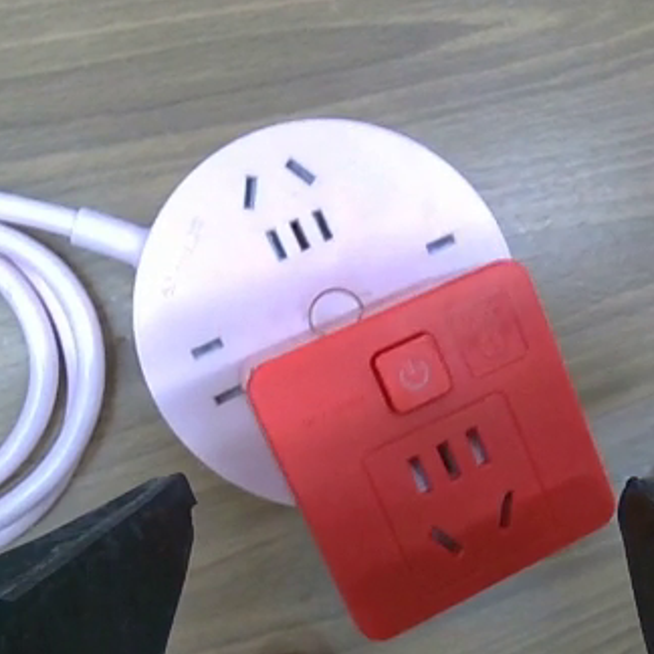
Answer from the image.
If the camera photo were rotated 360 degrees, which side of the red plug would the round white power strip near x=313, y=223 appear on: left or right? left
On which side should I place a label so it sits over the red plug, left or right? right
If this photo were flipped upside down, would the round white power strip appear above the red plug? no
